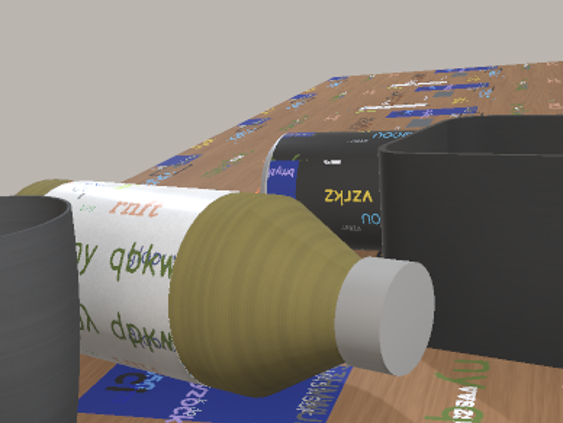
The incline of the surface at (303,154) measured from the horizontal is 40°.
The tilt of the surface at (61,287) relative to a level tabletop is 85°.
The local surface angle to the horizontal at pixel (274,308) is 77°.
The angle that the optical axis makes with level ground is 13°.
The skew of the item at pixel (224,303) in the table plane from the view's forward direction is 54°.
